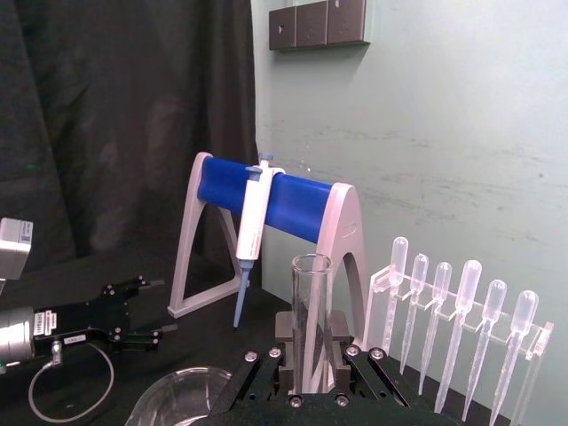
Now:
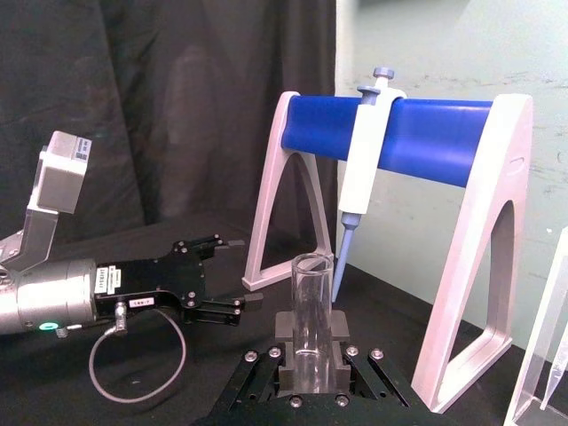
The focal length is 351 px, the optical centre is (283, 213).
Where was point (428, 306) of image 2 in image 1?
hidden
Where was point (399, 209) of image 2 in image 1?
hidden
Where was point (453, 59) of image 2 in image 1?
[347, 114]
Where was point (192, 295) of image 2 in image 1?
[118, 330]
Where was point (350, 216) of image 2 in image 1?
[244, 261]
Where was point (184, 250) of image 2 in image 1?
[112, 292]
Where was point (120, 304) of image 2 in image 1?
[56, 343]
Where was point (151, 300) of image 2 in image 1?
[83, 337]
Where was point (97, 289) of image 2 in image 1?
[35, 332]
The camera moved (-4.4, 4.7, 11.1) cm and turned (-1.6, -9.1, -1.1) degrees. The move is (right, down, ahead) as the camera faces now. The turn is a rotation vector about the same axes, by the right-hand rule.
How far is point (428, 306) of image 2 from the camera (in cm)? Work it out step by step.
Same point in image 1: hidden, so can't triangulate
Estimated depth ≈ 46.3 cm
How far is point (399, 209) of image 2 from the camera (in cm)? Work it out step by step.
Same point in image 1: hidden, so can't triangulate
Estimated depth ≈ 82.2 cm
